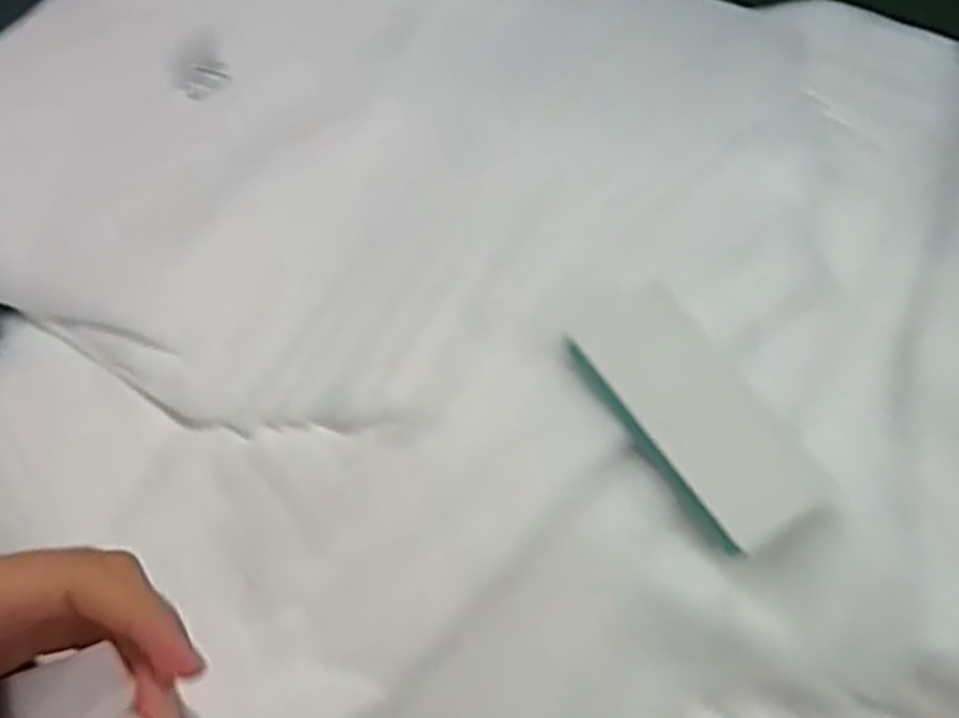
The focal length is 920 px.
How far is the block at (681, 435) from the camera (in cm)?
32.0
